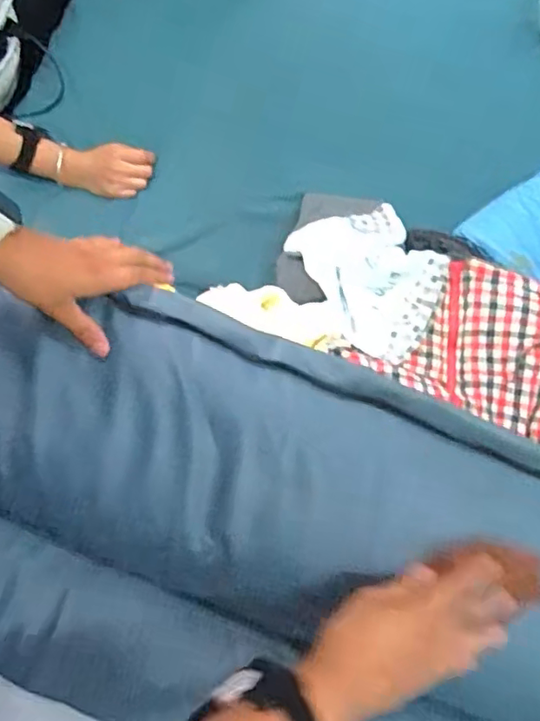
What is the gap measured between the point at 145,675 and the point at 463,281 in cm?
52.6

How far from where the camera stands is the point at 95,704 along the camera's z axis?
0.47m

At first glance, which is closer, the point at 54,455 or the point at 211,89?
the point at 54,455

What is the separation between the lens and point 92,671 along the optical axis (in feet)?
1.56

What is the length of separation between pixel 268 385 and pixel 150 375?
0.341 feet

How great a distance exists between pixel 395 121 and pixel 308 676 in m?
0.95

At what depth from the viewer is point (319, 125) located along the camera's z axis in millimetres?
1039

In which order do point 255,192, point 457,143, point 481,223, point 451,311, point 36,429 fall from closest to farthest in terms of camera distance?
point 36,429
point 451,311
point 481,223
point 255,192
point 457,143

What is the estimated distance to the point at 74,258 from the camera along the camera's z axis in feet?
1.57

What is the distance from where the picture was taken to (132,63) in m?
0.99

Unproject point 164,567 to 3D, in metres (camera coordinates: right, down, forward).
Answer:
(-0.090, 0.173, 0.504)

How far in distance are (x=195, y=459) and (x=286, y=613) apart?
150 mm

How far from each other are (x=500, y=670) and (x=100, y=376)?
437 millimetres

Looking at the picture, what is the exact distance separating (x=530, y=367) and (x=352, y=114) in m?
0.63

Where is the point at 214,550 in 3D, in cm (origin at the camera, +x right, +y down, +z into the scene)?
(-4.6, 15.5, 49.2)

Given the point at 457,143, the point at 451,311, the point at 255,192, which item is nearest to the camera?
the point at 451,311

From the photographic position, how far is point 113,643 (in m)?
0.49

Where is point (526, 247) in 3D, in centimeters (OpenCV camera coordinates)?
(34.5, -15.7, 74.8)

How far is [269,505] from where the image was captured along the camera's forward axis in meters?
0.50

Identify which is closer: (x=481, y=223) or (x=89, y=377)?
(x=89, y=377)

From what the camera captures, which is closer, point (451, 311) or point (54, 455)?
point (54, 455)

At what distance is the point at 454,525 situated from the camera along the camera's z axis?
1.625ft

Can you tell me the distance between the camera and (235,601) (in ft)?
1.67
